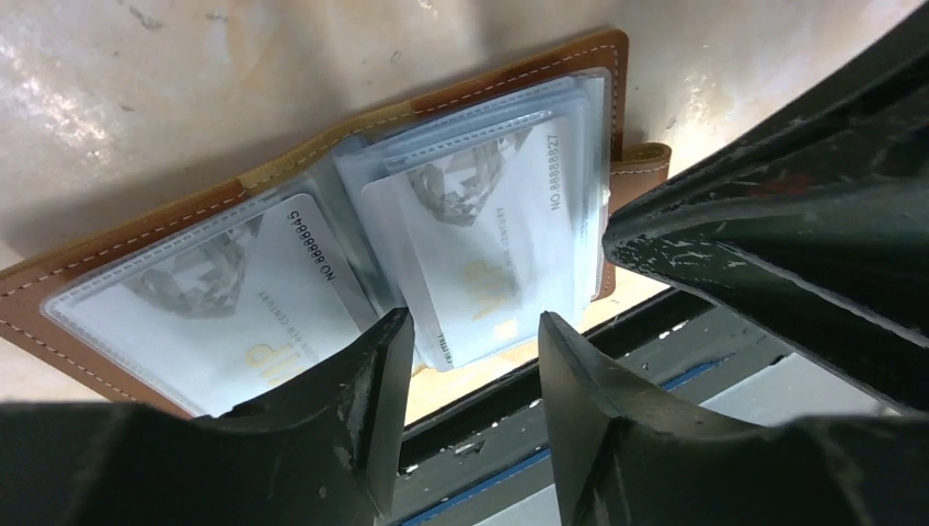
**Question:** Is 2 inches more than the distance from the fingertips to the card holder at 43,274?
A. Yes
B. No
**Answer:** B

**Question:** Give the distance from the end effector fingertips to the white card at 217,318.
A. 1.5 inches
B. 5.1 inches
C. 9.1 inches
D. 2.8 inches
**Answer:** D

